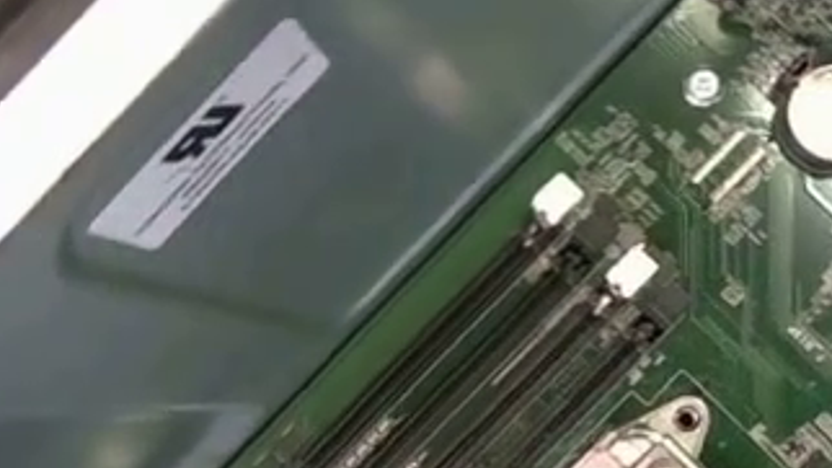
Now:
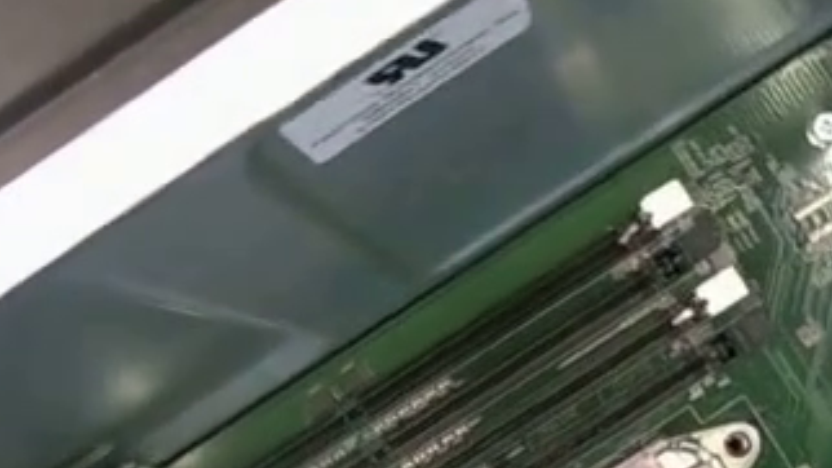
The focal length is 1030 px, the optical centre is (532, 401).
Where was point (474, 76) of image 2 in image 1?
[288, 127]
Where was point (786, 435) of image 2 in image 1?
[733, 399]
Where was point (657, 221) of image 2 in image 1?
[553, 217]
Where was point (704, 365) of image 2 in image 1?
[635, 348]
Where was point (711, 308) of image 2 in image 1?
[626, 291]
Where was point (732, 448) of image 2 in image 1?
[682, 424]
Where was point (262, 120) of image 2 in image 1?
[1, 240]
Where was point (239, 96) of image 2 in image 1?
out of view
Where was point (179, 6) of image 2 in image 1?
out of view
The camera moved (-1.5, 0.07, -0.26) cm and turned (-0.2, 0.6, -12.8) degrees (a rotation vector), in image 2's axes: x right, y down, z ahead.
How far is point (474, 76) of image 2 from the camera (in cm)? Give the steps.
In image 1: (288, 127)
Lens distortion: small
With the camera's turn undone = (288, 127) rotated by (0.2, -0.6, 12.8) degrees = (344, 74)
Parallax in x = 344 − 474 = -130 px
Pixels from centre = 344 − 532 = -188 px
Depth = (focal length × move right − pixels from centre × move ahead) / parallax = (1030 × (-1.5) − (-188) × (-0.26)) / (-130) = (-1545 − 48.88) / (-130) = -1593.88 / (-130) = 12.3 cm
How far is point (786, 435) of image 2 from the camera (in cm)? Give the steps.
In image 1: (733, 399)
Lens distortion: small
With the camera's turn undone = (733, 399) rotated by (0.2, -0.6, 12.8) degrees = (718, 439)
Parallax in x = 718 − 786 = -68 px
Pixels from centre = 718 − 532 = 186 px
Depth = (focal length × move right − pixels from centre × move ahead) / parallax = (1030 × (-1.5) − 186 × (-0.26)) / (-68) = (-1545 − (-48.36)) / (-68) = -1496.64 / (-68) = 22.0 cm
